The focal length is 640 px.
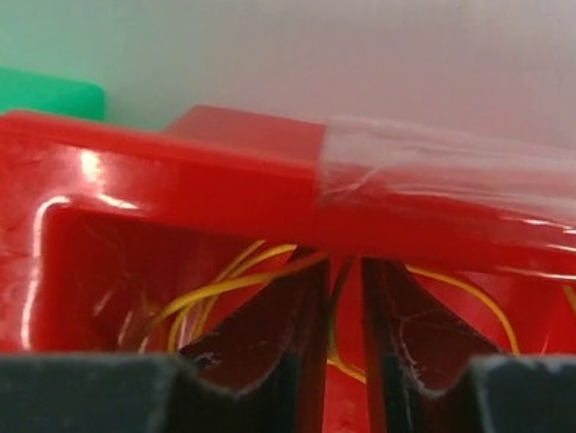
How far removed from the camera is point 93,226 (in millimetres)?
89

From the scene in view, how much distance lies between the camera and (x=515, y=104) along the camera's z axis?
0.483ft

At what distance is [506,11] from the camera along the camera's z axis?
141 millimetres

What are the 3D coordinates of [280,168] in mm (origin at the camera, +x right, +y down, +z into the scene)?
(-1, -6, 75)

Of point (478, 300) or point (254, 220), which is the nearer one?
point (254, 220)

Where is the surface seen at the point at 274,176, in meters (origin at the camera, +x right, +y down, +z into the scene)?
(-0.001, -0.005, 0.075)

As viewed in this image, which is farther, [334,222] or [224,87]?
[224,87]

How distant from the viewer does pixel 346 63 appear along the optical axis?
5.79 inches

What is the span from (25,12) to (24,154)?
0.09 meters

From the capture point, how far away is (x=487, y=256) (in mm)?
77

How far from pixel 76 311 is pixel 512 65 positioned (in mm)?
109

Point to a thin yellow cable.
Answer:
(229,284)

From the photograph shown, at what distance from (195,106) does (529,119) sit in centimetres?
8.1

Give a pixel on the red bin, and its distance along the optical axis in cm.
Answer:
(170, 162), 7.5 cm

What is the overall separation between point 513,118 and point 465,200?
85 mm

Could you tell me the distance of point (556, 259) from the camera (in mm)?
76

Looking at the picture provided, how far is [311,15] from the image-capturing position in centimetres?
14.4

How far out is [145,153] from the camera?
0.07 metres

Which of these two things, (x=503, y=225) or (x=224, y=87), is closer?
(x=503, y=225)
